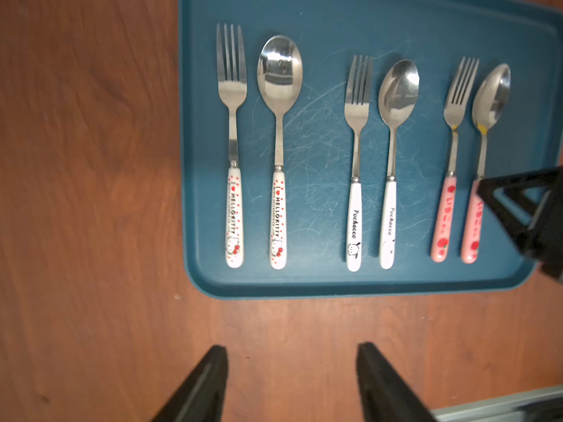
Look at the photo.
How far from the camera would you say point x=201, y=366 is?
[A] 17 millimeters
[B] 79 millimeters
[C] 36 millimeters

[B] 79 millimeters

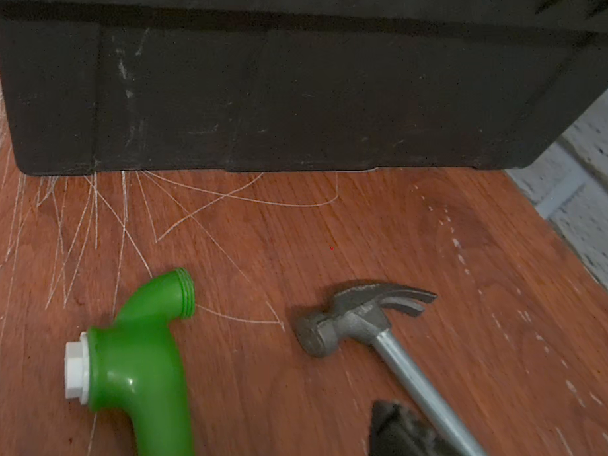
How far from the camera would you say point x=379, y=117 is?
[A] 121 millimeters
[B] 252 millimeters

[B] 252 millimeters

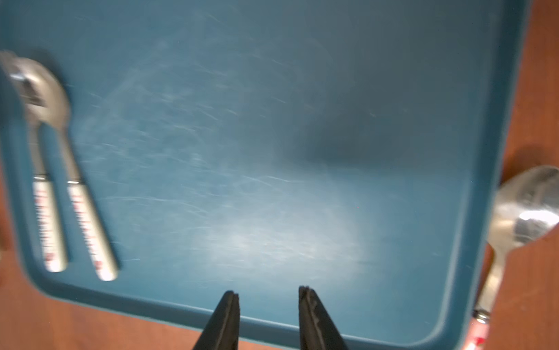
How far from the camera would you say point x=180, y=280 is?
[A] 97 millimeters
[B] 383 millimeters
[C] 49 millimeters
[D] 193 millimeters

[D] 193 millimeters

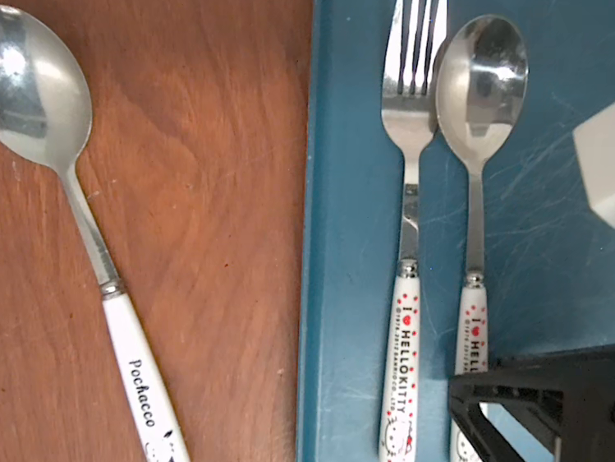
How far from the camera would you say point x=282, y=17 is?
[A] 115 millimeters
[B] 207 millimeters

[B] 207 millimeters

